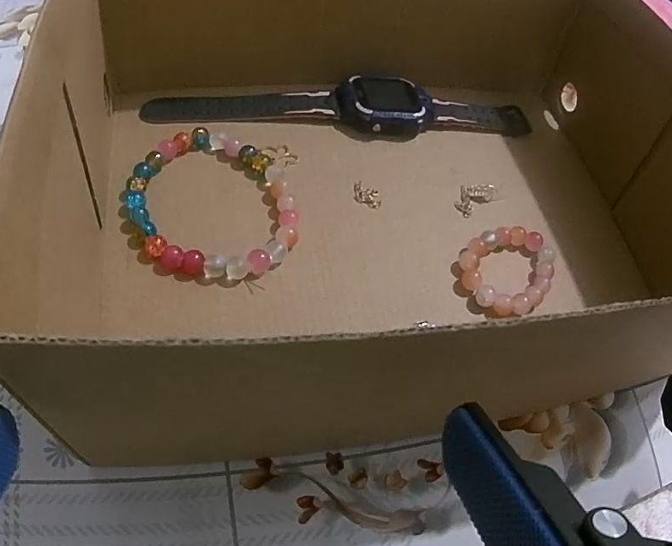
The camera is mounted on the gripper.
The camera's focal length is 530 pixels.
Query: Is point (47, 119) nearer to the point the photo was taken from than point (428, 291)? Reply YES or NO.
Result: YES
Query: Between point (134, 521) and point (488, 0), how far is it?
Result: 31.8cm
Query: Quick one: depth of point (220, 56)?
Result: 26.9cm
